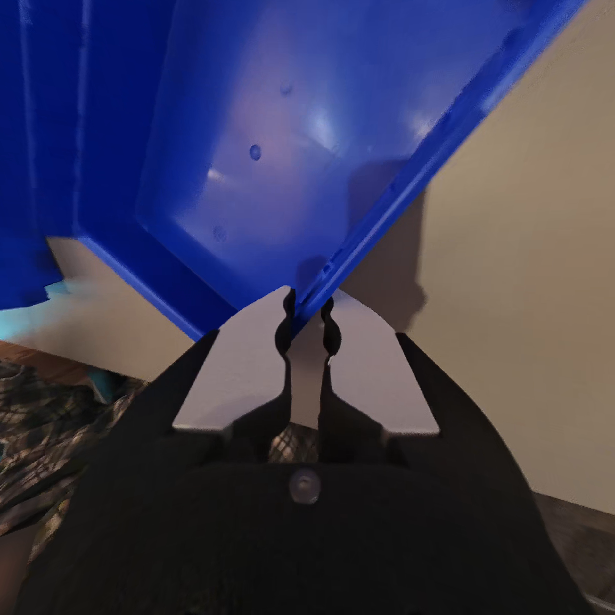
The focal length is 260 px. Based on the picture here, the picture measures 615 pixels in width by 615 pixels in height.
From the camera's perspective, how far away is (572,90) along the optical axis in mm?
124

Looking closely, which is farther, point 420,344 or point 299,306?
point 420,344

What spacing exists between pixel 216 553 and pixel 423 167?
10.4cm

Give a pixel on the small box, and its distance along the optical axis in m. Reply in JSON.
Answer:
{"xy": [266, 150], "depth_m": 0.182}

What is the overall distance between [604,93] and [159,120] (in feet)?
0.90

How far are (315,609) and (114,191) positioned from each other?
0.28 meters

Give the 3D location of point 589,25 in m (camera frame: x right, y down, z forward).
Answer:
(0.125, -0.125, 0.114)

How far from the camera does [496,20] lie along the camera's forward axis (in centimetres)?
12.0

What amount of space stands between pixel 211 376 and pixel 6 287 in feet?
1.30

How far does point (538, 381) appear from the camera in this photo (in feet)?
0.60

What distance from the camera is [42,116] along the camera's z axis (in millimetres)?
157

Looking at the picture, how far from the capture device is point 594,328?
15.9 cm

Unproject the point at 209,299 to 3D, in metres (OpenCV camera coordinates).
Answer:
(-0.091, -0.008, 0.237)

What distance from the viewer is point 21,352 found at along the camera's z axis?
2.355ft

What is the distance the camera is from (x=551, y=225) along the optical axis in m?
0.15

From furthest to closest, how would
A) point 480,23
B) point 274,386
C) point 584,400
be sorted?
point 584,400
point 480,23
point 274,386

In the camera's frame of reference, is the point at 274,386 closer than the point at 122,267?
Yes

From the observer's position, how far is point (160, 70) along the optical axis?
18.7 centimetres
